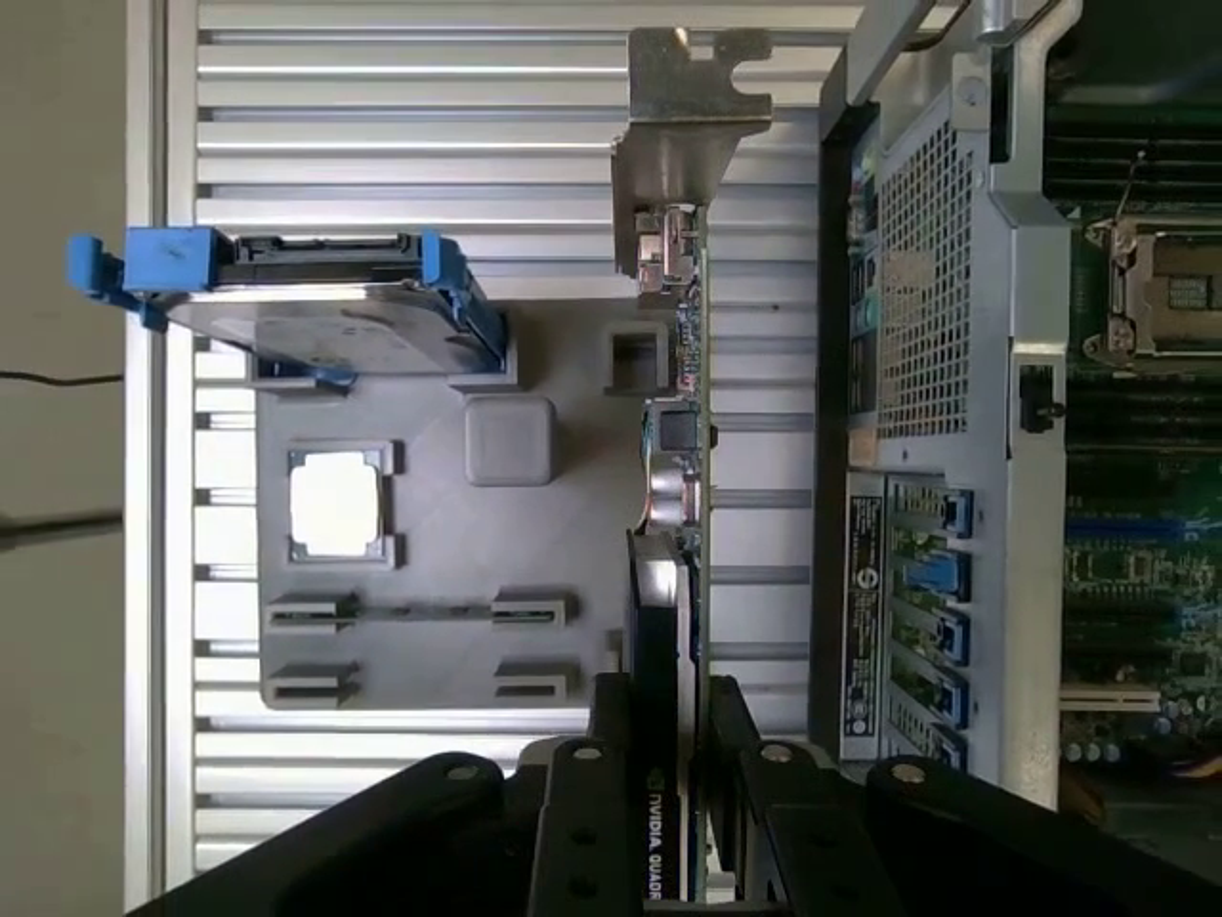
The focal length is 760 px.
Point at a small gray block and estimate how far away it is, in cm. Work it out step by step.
Pixel: (510, 428)
Opposite edges: (510, 396), (510, 486)
Size in the image = 486 - 396 = 90 px
True size: about 2.9 cm
Distance = focal length * true size / size in the image = 760 * 2.9 / 90 = 24.5 cm
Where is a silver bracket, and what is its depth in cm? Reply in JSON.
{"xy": [690, 119], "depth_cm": 12.8}
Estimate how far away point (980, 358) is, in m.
0.23
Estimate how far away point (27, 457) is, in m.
1.20
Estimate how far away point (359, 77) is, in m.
0.39
